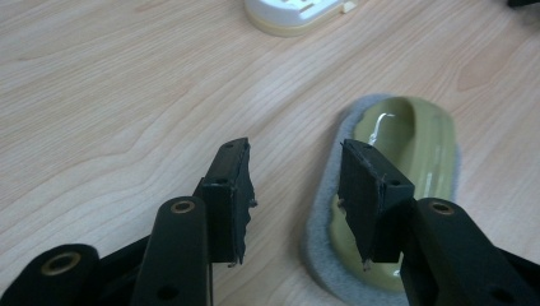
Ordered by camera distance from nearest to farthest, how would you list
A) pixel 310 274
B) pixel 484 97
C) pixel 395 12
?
pixel 310 274, pixel 484 97, pixel 395 12

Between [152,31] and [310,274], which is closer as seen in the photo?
[310,274]

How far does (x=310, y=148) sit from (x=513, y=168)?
0.499 feet

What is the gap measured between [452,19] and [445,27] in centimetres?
1.6

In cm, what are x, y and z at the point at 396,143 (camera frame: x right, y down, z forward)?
(7.1, -0.6, 15.4)

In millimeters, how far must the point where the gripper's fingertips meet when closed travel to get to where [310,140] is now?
85

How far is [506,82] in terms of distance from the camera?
237mm

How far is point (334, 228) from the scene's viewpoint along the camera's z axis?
0.144m

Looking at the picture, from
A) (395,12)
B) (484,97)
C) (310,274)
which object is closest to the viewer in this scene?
(310,274)

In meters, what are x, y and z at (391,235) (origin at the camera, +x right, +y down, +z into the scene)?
(0.034, 0.023, 0.078)

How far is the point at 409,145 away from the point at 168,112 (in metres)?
0.154

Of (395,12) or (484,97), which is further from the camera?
(395,12)

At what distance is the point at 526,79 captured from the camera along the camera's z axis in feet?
0.790

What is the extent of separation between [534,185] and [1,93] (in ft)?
1.239

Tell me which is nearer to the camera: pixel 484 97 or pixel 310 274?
pixel 310 274

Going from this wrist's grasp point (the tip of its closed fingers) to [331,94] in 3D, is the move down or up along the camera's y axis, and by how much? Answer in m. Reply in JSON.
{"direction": "up", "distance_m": 0.052}

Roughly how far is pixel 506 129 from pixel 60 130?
12.80 inches

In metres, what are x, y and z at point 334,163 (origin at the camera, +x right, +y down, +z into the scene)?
(0.039, 0.006, 0.167)

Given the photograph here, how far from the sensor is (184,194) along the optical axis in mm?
171

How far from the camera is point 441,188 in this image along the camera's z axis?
0.139 m

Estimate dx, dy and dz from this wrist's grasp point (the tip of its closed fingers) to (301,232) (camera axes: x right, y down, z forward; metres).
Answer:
(0.009, 0.041, 0.054)

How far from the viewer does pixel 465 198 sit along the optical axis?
0.616ft

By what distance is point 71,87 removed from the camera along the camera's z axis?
0.639 ft

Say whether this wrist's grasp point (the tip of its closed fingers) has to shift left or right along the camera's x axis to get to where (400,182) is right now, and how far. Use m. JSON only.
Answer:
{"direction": "right", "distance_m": 0.026}

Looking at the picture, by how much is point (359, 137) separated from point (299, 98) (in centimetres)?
6.0

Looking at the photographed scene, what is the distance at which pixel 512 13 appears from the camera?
0.278 m

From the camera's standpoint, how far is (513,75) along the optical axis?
0.241 metres
